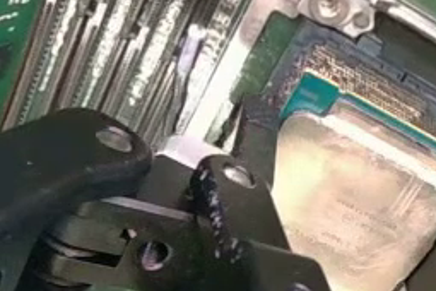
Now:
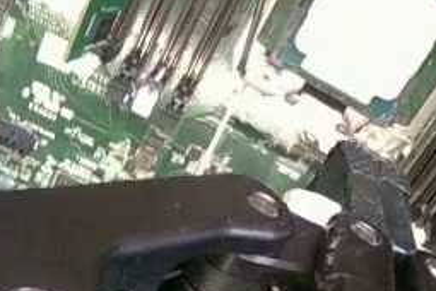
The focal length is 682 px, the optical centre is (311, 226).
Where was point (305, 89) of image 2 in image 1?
hidden
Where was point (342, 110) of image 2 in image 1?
hidden
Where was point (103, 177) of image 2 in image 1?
out of view
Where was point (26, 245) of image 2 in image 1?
on the gripper
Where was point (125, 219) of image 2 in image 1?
on the gripper
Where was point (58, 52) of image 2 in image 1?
out of view
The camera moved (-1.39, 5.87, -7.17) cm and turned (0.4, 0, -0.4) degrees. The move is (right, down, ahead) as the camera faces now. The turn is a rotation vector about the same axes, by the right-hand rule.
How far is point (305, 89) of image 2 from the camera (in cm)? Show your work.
Match in image 1: hidden, so can't triangulate
Depth by eye ~ 25.0 cm
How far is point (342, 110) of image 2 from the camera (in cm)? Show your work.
Match in image 1: hidden, so can't triangulate
Depth by eye ~ 25.5 cm
